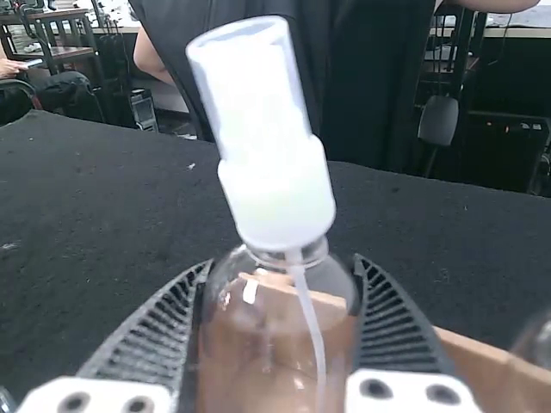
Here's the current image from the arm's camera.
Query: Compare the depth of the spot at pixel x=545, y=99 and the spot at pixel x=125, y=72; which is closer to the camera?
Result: The spot at pixel x=545, y=99
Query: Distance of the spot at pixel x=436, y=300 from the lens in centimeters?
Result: Around 20.7 cm
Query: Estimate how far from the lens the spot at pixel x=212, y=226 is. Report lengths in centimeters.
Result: Around 27.5 cm
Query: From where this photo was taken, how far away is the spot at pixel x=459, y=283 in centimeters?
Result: Around 21.5 cm
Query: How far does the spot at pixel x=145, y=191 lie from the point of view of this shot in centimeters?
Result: Around 32.4 cm
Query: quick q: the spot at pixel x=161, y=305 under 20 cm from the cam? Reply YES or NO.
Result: YES
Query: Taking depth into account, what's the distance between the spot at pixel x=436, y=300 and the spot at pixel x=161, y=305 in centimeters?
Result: Around 15.9 cm
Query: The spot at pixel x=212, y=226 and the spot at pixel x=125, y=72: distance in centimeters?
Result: Around 156.2 cm
